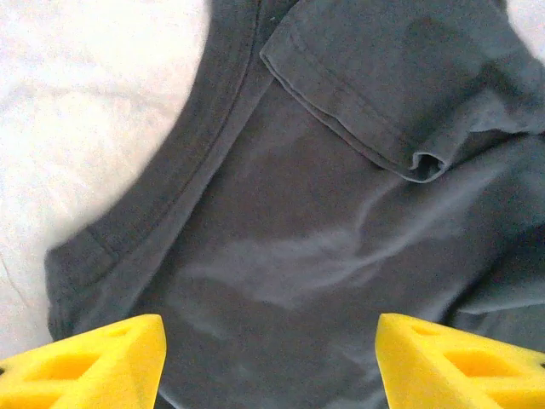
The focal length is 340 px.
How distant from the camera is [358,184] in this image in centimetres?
23.4

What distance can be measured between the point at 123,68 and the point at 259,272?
144 millimetres

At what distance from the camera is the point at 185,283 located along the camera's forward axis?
8.18 inches

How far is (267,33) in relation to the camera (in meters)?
0.19

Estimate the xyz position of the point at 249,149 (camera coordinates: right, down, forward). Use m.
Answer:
(-0.011, -0.033, 0.200)

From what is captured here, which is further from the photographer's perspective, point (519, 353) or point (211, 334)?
point (211, 334)

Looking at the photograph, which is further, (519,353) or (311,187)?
(311,187)

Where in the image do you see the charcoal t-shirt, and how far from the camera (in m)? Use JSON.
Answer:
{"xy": [324, 196], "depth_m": 0.226}

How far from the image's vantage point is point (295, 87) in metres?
0.20

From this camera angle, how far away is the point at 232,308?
0.736 feet

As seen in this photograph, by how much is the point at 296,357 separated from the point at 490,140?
22.4 cm

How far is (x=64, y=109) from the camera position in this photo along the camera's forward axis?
0.530ft

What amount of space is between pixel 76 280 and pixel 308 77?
0.18 meters

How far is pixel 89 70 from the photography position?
0.529ft

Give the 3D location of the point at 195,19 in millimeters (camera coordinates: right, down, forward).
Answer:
(-37, -97, 172)

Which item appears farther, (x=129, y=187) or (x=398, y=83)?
(x=398, y=83)

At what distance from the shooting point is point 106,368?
6.3 cm

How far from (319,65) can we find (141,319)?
175 mm
